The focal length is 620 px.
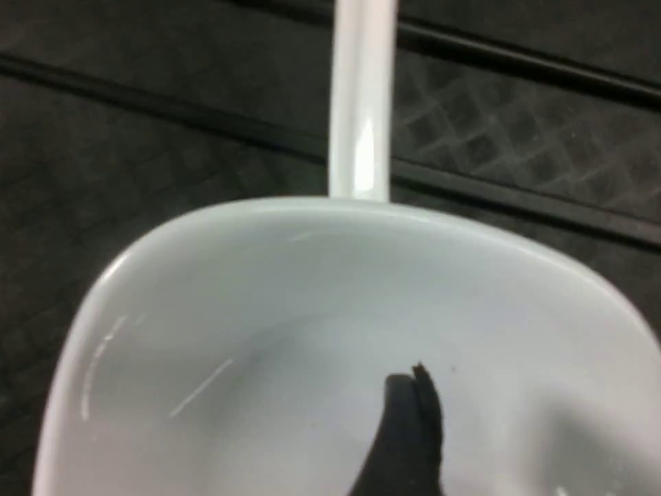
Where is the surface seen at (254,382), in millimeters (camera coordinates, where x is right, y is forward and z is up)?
(-18, 149, -32)

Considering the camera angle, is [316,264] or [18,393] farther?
[18,393]

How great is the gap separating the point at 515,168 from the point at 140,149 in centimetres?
9.3

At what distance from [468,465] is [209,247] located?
78 millimetres

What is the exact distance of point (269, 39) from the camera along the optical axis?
0.517 ft

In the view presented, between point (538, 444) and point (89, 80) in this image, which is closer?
point (538, 444)

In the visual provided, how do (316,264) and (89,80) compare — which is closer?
(316,264)

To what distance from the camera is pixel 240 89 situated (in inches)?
6.22

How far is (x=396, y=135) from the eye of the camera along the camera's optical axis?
15.4 centimetres

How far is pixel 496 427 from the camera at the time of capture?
0.141 metres

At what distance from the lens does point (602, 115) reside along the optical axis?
149mm

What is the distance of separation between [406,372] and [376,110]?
62 mm

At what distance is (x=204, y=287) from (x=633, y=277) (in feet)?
0.327

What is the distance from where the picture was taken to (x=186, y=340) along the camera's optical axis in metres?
0.140

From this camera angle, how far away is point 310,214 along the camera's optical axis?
0.123 meters

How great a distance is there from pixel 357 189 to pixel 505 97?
0.143ft

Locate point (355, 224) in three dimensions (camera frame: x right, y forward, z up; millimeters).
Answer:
(5, 123, 5)

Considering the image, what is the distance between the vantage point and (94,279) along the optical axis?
161 mm

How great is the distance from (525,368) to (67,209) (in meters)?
0.118

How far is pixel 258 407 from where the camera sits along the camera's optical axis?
149 millimetres

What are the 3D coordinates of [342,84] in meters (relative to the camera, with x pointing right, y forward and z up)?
(0.003, 0.147, 0.038)
